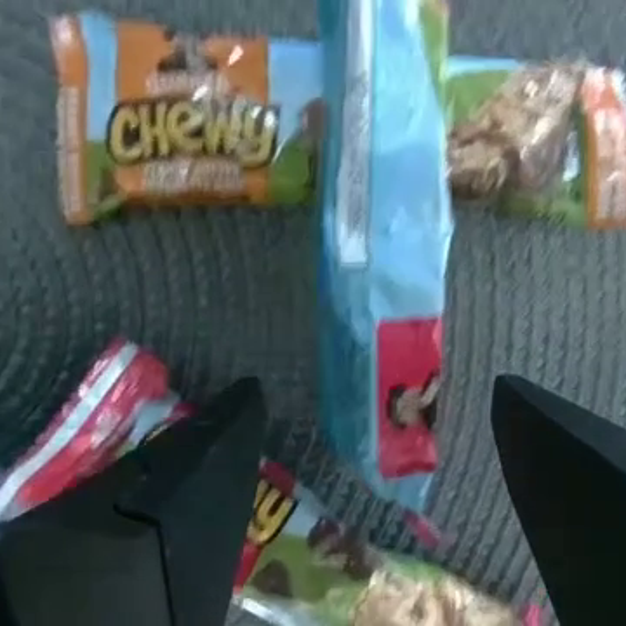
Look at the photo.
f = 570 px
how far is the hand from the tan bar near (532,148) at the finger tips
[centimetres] 6.6 cm.
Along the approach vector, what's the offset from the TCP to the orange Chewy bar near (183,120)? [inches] 0.9 in.
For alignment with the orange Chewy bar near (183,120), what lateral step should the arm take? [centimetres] Left by 4.1 cm.
